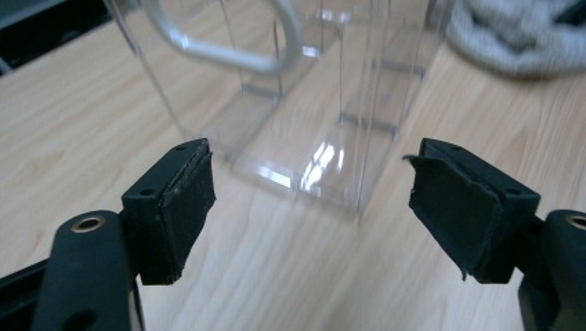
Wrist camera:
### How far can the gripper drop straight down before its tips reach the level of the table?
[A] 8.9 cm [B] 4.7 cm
[A]

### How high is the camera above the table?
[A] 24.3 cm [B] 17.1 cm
[B]

